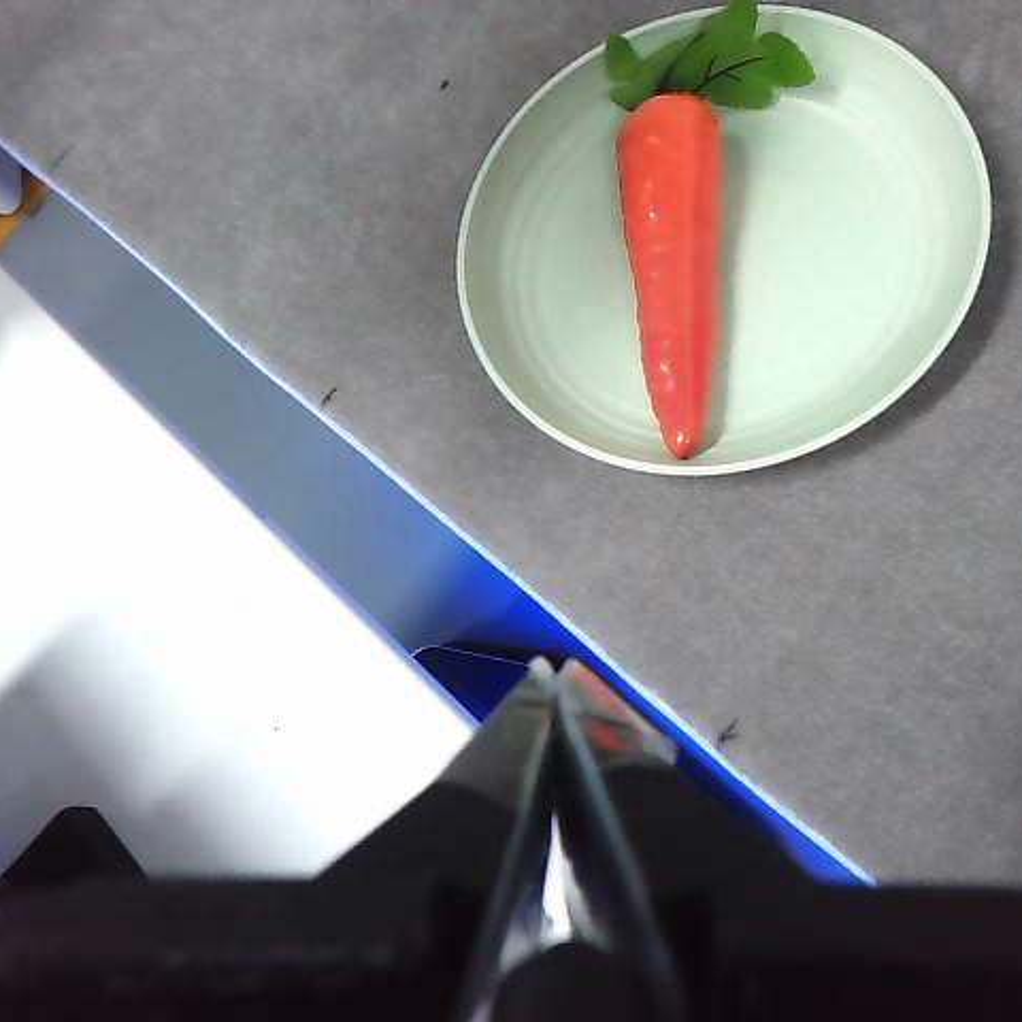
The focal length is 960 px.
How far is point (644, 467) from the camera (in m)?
0.354
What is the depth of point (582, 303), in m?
0.398
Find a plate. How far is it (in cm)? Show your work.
Position in the image: (839, 237)
Edges: (460, 312), (986, 181)
Span in the image = sqrt((986 - 460)^2 + (312 - 181)^2) = 542 px
Actual span: about 20.0 cm
Distance from the camera = focal length * actual span / span in the image = 960 * 20.0 / 542 = 35.4 cm
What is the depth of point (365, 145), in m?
0.451
